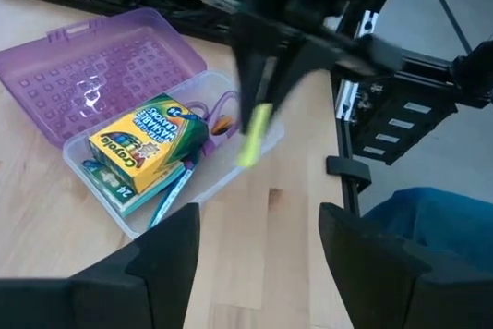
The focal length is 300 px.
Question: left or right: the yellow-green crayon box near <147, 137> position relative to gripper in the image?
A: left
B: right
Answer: A: left

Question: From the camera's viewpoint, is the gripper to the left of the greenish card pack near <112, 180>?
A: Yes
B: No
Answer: B: No

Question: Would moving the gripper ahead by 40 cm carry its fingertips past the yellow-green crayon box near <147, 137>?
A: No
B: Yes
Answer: B: Yes

